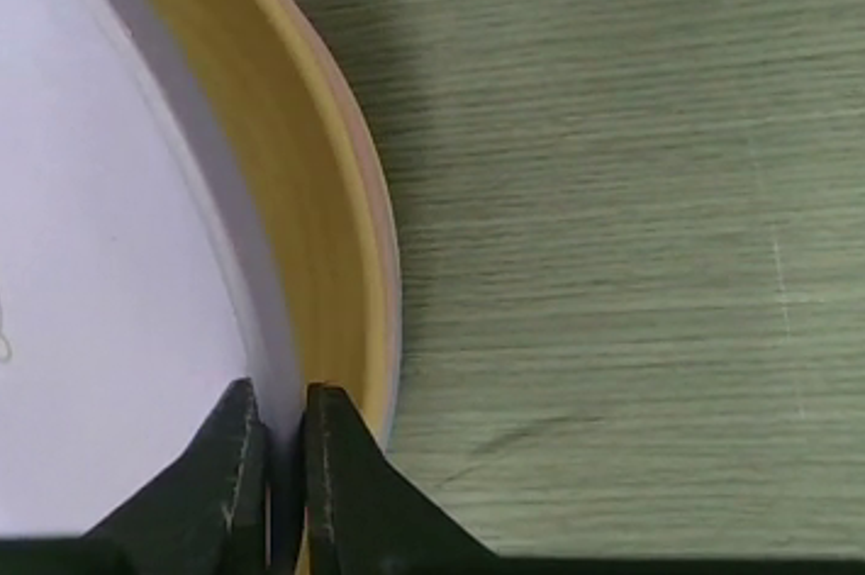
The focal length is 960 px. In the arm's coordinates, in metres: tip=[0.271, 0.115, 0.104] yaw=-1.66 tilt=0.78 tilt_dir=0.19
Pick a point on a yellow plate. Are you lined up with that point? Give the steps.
Yellow plate: pixel (264, 67)
Spot straight below the gripper: (341, 361)
Error right in the image ≈ -0.014 m
Error up in the image ≈ 0.055 m
Image right, in the arm's axes = (cos(yaw), sin(yaw)) = (cos(-1.66), sin(-1.66)) = (-0.089, -0.996)
Image up, in the arm's axes = (-sin(yaw), cos(yaw)) = (0.996, -0.089)
Move = error right × image right + error up × image up = -0.014 × (-0.089, -0.996) + 0.055 × (0.996, -0.089) = (0.056, 0.009) m
New position = tip + move = (0.271, 0.115) + (0.056, 0.009) = (0.327, 0.124) m
Distance to move = √(0.056² + 0.009²) = 0.057 m
Lined up (within 0.02 m)? 0.057 ≥ 0.02, so no
